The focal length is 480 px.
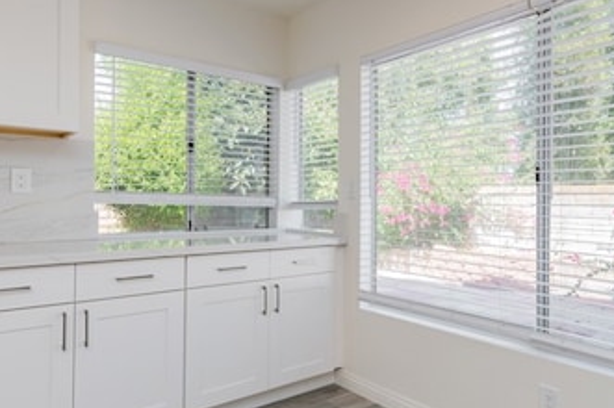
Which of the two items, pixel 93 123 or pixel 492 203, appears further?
pixel 93 123

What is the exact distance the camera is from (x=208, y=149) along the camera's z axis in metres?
3.11

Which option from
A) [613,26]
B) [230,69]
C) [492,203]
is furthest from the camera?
[230,69]

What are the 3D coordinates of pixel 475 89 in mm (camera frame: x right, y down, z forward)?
(797, -534, 2176)

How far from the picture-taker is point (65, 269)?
1.97 m

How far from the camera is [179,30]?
2945 millimetres

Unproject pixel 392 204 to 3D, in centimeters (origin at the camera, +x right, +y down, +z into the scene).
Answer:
(49, 1, 263)

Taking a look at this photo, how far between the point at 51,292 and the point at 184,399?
2.54 feet

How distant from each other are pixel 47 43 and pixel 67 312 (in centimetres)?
119

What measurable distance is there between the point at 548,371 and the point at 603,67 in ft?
3.89

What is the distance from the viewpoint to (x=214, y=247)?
235cm

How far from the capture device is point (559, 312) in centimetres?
184

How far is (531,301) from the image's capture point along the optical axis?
1.95 meters

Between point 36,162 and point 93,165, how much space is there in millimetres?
268

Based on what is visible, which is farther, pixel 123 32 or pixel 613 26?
pixel 123 32

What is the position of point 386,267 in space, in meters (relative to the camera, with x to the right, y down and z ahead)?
(0.46, 0.36, 2.67)

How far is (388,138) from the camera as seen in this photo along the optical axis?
8.67ft

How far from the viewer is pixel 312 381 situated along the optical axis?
110 inches

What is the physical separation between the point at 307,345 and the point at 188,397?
702 mm

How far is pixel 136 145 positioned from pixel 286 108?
1.08 metres

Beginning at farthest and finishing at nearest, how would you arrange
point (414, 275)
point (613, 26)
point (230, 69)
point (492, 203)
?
point (230, 69), point (414, 275), point (492, 203), point (613, 26)

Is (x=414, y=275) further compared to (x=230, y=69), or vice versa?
(x=230, y=69)

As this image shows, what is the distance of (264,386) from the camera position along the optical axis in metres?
2.51
